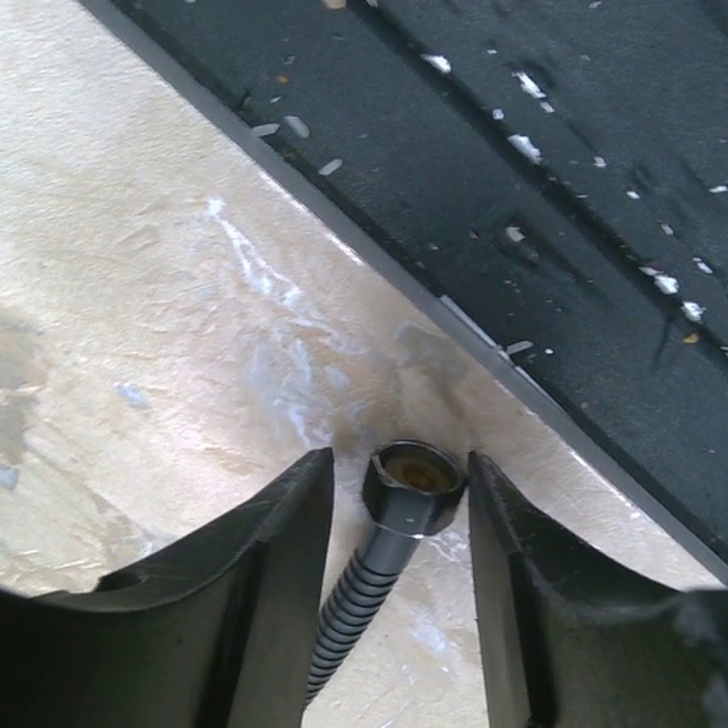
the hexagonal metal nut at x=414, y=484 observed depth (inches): 5.4
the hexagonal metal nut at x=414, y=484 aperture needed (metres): 0.023
